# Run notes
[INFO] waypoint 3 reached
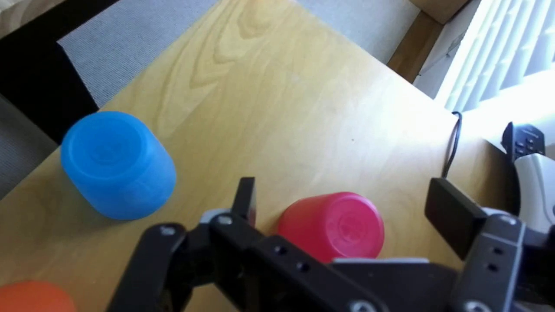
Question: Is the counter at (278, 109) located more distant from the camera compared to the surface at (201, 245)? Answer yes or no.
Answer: Yes

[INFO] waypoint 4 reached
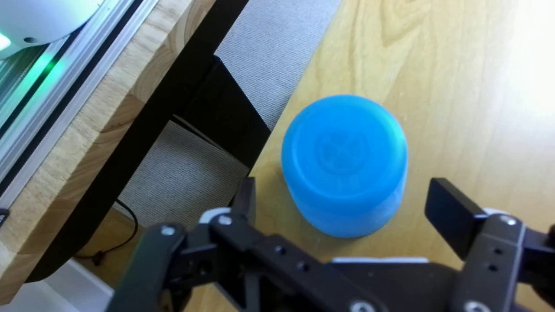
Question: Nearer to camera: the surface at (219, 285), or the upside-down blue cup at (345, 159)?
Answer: surface at (219, 285)

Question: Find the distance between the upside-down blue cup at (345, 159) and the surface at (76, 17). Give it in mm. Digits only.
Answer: 296

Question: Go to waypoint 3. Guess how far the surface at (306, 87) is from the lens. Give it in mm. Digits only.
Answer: 361

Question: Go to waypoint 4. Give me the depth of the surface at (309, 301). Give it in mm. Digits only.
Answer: 74

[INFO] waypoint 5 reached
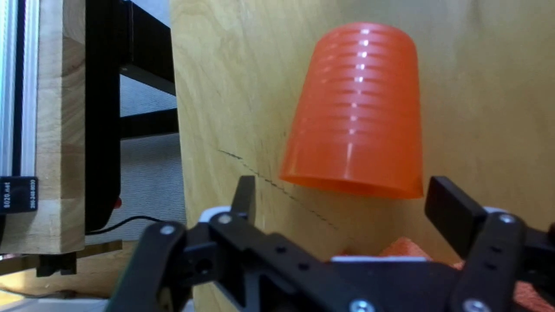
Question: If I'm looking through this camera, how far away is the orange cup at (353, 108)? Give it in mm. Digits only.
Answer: 147

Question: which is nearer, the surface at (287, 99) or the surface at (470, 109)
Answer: surface at (470, 109)

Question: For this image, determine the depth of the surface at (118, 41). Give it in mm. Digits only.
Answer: 448

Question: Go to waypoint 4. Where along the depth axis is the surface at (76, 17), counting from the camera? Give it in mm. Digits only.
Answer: 294

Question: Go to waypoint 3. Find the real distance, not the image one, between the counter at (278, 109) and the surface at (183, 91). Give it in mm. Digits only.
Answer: 100

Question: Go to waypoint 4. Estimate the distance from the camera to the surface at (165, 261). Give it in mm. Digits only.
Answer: 93

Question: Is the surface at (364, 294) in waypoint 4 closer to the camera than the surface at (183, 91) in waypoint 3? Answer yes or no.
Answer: Yes

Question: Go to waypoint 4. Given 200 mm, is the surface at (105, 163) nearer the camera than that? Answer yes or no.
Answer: No

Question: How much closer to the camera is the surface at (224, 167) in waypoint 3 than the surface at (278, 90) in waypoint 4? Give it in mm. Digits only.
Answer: 809

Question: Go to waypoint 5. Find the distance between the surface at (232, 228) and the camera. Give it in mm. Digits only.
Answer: 110

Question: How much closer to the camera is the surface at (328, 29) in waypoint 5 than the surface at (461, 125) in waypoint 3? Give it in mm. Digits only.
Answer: 180

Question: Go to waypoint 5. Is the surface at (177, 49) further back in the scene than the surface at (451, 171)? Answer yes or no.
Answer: Yes

